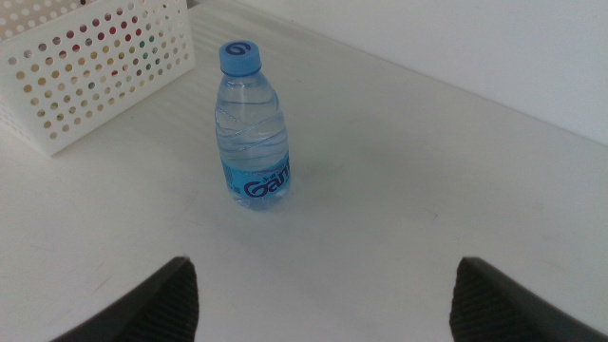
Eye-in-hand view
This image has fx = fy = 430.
the bottle L-R distance from jaws - 2.0 inches left.
the bottle offset from the gripper tips along pointing direction - 9.6 inches.
